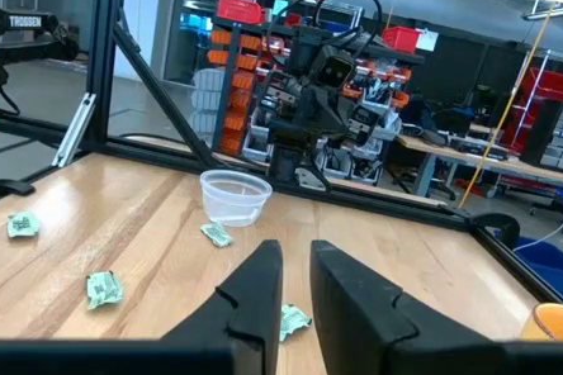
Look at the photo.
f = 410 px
Q1. need the TCP aimed at the orange cup at (562, 323), camera frame up or down?
A1. Down, as the camera sees it.

Q2. Compared with the jaws, is the orange cup at (562, 323) on the left or the right?
A2. It's right for the orange cup at (562, 323).

Q3. depth from camera for the orange cup at (562, 323)
A3. Roughly 305 millimeters.

